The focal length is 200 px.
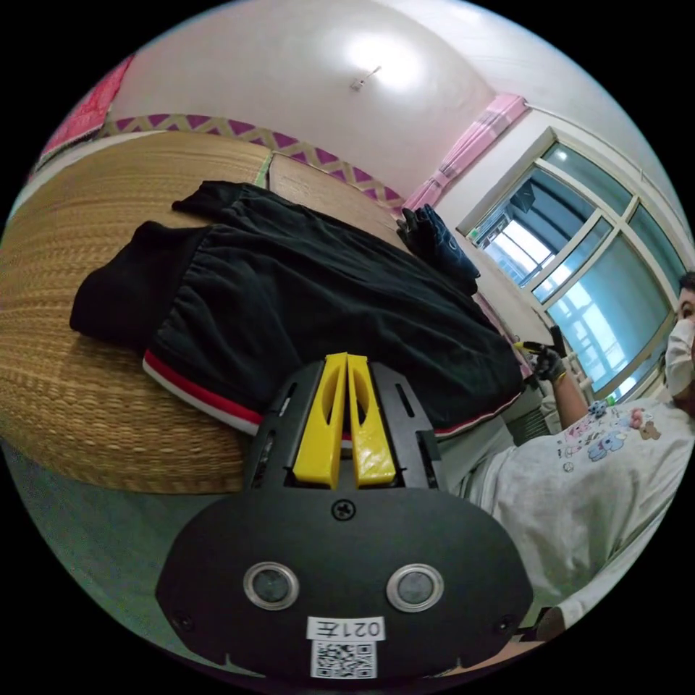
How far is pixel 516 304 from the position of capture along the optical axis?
1.19m

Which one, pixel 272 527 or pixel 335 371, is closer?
pixel 272 527

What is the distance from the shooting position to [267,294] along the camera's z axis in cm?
16.6

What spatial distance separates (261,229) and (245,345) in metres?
0.20

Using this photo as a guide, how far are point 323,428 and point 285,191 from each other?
602mm

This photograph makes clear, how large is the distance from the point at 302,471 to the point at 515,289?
1.77 metres

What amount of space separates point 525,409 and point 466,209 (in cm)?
177.1

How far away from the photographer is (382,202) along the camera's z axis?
1.88m

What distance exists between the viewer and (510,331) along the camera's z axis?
118.0 centimetres

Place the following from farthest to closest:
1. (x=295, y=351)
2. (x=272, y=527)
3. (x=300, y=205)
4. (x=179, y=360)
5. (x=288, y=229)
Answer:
(x=300, y=205) > (x=288, y=229) > (x=295, y=351) > (x=179, y=360) > (x=272, y=527)

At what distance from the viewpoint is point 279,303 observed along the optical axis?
0.569 feet

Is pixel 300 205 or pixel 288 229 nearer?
pixel 288 229

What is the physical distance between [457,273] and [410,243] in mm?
232

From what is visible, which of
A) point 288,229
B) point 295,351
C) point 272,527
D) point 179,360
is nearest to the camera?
point 272,527

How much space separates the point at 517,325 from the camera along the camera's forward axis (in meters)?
1.17

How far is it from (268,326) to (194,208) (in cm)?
22.5

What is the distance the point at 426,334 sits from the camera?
0.988 ft

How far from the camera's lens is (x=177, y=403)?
0.281 feet

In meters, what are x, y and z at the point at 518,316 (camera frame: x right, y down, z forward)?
(1.223, -0.267, 1.173)

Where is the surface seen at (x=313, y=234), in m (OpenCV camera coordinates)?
(-0.067, -0.212, 0.327)

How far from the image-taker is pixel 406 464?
6.3 centimetres

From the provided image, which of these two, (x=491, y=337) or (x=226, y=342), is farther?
(x=491, y=337)

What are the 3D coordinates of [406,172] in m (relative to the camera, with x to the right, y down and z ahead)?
(0.582, -1.881, 1.587)
